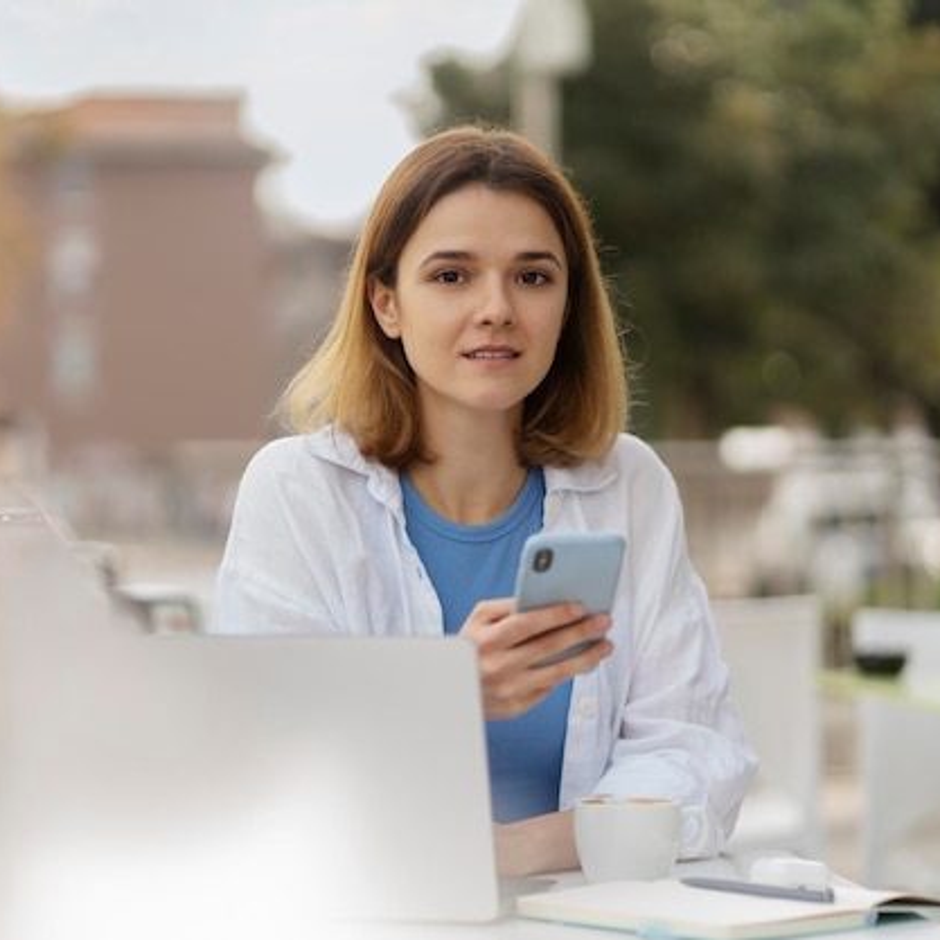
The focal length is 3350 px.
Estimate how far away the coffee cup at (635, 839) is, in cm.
269.9
